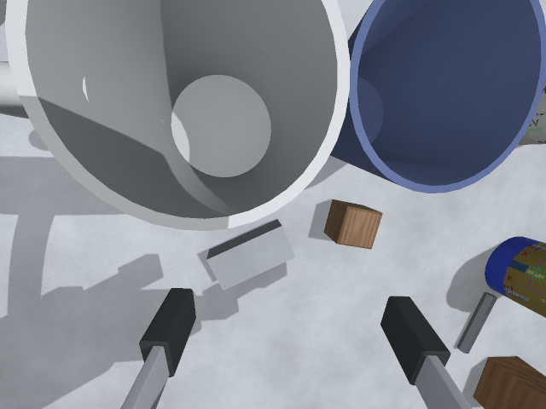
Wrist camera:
> In the direction the gripper is pointing, how far off is the mug at (182, 100)? In centimetres, please. Roughly is fine.
7 centimeters
> would 12 centimeters of forward travel leave the gripper short of the block at (510, 385)
nope
> Side of the block at (510, 385) with respect to the end effector: left or right?
right
> Is the cube at (352, 224) positioned to the left or right of the gripper in this frame?
right
